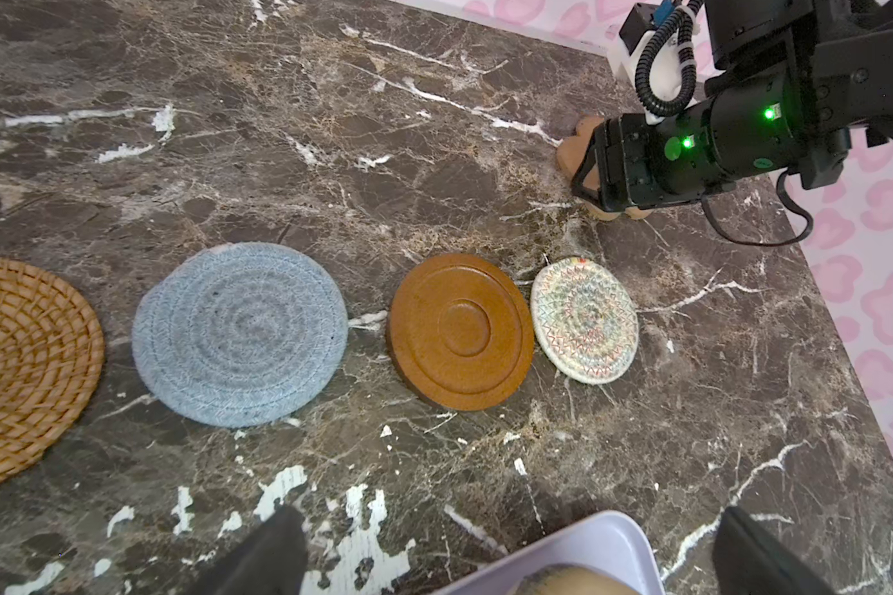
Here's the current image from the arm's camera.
Is the brown wooden disc @ <459, 315> to the gripper's left or to its right?
Answer: Should be left.
In this picture, the orange woven coaster @ <4, 347> is left of the gripper or right?
Answer: Going by the photo, left.
How should I move, left or right, to get my gripper in line with the blue-grey woven coaster @ <240, 323>?
Answer: Left, judging by the image.
